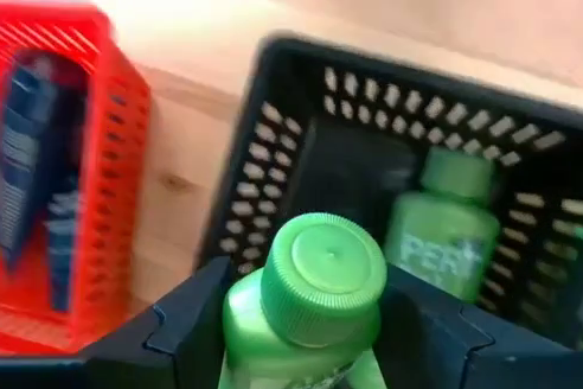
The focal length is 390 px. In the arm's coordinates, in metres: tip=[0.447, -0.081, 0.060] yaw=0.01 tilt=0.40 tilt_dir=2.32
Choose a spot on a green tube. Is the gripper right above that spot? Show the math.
Green tube: at (309, 311)
Where the gripper would land: (303, 277)
Error right in the image ~ 0.007 m
Error up in the image ~ 0.000 m
Image right, in the arm's axes = (cos(yaw), sin(yaw)) = (cos(0.01), sin(0.01)) = (1.000, 0.010)
Image up, in the arm's axes = (-sin(yaw), cos(yaw)) = (-0.010, 1.000)
Move = error right * image right + error up * image up = 0.007 * (1.000, 0.010) + 0.000 * (-0.010, 1.000) = (0.007, 0.000) m
New position = tip + move = (0.447, -0.081) + (0.007, 0.000) = (0.454, -0.081) m
Distance to move = sqrt(0.007**2 + 0.000**2) = 0.007 m
Lined up (within 0.02 m)? 0.007 < 0.02, so yes
